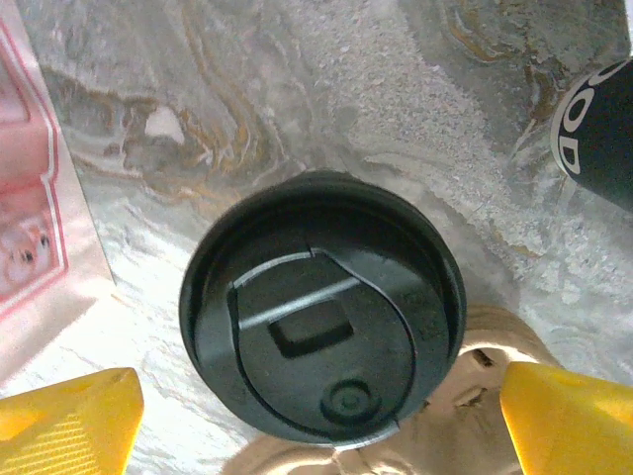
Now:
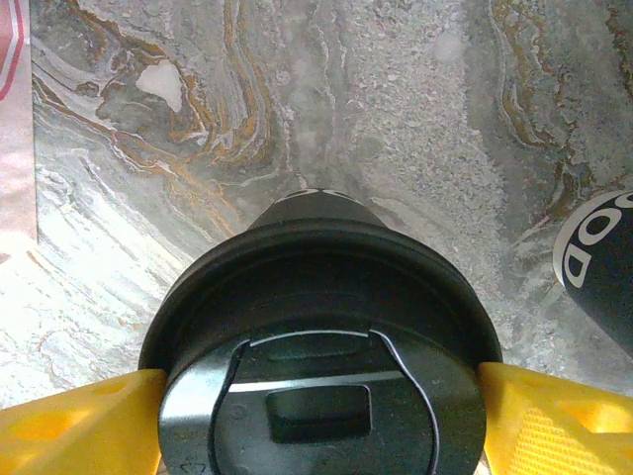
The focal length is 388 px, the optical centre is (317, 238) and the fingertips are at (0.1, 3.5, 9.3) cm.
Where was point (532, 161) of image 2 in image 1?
[499, 74]
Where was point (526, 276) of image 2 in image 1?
[534, 181]
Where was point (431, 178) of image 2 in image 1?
[411, 123]
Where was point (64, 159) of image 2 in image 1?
[113, 211]
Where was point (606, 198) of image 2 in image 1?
[583, 81]
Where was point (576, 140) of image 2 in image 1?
[534, 39]
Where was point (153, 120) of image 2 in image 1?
[167, 156]
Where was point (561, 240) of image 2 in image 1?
[553, 137]
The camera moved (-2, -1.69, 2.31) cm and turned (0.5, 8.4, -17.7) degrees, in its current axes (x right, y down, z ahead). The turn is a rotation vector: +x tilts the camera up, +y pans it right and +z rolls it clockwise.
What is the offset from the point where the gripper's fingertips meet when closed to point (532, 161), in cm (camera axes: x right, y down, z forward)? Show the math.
In image 1: (499, 74)
Lens distortion: small
With the camera's turn undone = (499, 74) rotated by (-0.5, -8.4, 17.7) degrees = (471, 139)
Disparity in x = 471 − 532 = -61 px
Pixels from centre = 471 − 317 = 154 px
Depth = (focal length × move right − pixels from centre × move ahead) ÷ disparity = (388 × (-2) − 154 × 2.31) ÷ (-61) = (-776 − 355.74) ÷ (-61) = -1131.74 ÷ (-61) = 18.6 cm
Right of the camera ≈ 10.5 cm
Down from the camera ≈ -3.7 cm
Offset = (right, down, depth) − fingertips = (10.5, -3.7, 18.6) − (0.1, 3.5, 9.3) = (10.4, -7.2, 9.3) cm
Between the fingers? no
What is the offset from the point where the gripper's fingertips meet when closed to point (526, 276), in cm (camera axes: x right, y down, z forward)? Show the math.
In image 1: (534, 181)
Lens distortion: small
With the camera's turn undone = (534, 181) rotated by (-0.5, -8.4, 17.7) degrees = (471, 244)
Disparity in x = 471 − 526 = -55 px
Pixels from centre = 471 − 317 = 154 px
Depth = (focal length × move right − pixels from centre × move ahead) ÷ disparity = (388 × (-2) − 154 × 2.31) ÷ (-55) = (-776 − 355.74) ÷ (-55) = -1131.74 ÷ (-55) = 20.6 cm
Right of the camera ≈ 11.3 cm
Down from the camera ≈ 2.1 cm
Offset = (right, down, depth) − fingertips = (11.3, 2.1, 20.6) − (0.1, 3.5, 9.3) = (11.2, -1.4, 11.3) cm
Between the fingers? no
